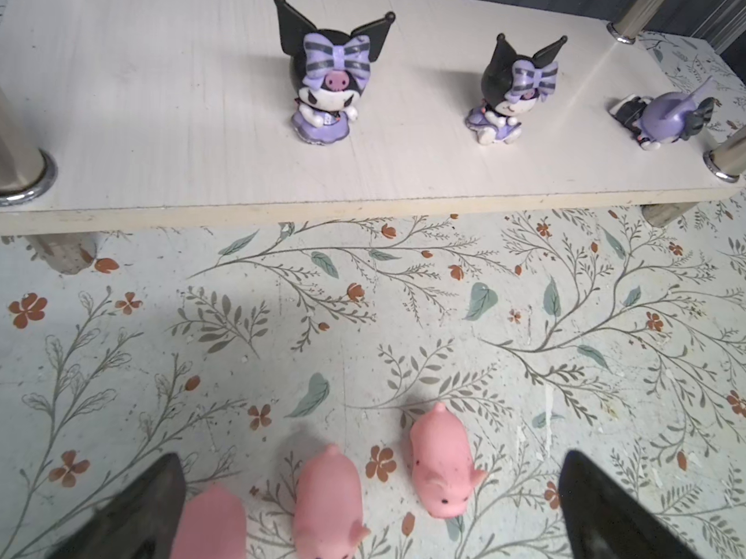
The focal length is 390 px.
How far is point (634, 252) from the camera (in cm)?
33.8
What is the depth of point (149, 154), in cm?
18.6
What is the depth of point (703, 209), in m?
0.394
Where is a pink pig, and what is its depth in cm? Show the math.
Pixel: (330, 530)
Edges: (293, 518), (362, 504)
Apparent size = √((362 − 293)² + (518 − 504)²) = 70 px
Real size ≈ 3.1 cm
Distance = focal length × real size ÷ apparent size = 390 × 3.1 ÷ 70 = 17.3 cm
